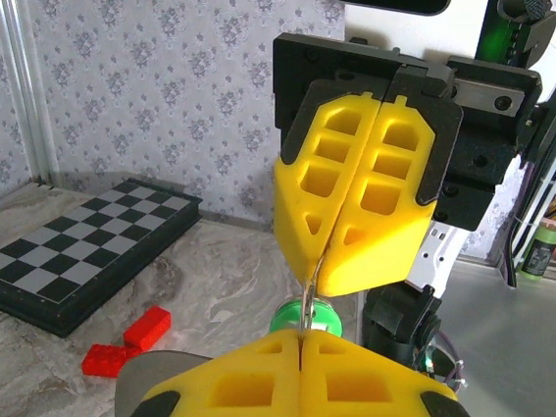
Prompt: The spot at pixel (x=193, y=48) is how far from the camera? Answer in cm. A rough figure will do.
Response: 71 cm.

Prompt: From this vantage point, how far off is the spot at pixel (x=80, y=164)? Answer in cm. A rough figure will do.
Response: 89 cm.

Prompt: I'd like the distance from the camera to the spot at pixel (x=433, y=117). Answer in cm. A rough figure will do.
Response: 12 cm.

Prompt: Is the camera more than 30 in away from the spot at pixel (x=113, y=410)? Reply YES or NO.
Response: NO.

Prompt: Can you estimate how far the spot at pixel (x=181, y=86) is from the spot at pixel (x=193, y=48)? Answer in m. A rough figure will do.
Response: 0.08 m.

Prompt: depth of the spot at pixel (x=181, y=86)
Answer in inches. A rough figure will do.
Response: 30 in.

